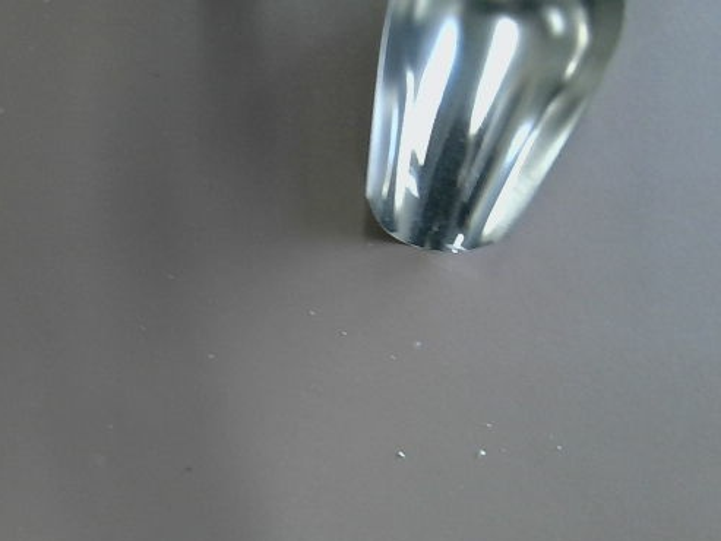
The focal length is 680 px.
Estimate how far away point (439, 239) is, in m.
0.32
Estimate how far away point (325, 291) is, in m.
0.34
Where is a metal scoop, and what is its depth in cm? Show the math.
Location: (486, 81)
Edge pixels: (375, 109), (571, 129)
Span in pixels = sqrt((571 - 375)^2 + (129 - 109)^2) = 197 px
True span ≈ 8.8 cm
Depth = focal length * true span / span in pixels = 680 * 8.8 / 197 = 30.4 cm
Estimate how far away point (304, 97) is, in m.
0.33
